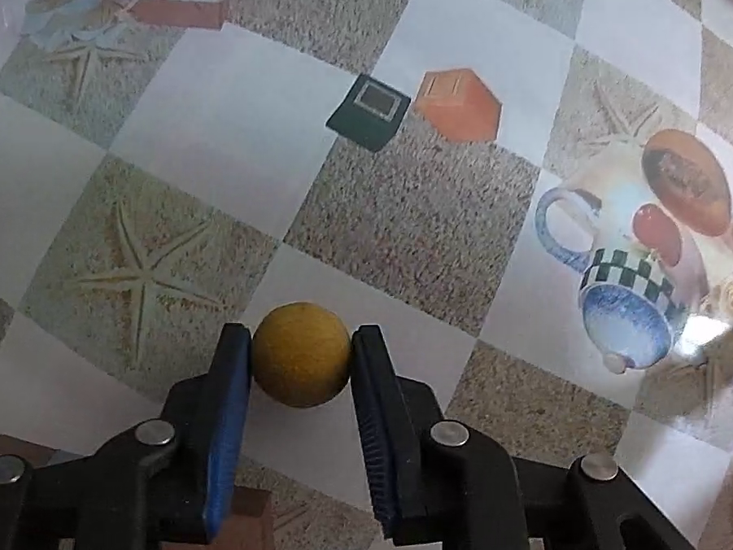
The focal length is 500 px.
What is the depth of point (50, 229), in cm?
15.3
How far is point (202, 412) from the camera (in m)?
0.081
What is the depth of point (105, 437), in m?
0.134
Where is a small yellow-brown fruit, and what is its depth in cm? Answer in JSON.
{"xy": [302, 340], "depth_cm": 10.8}
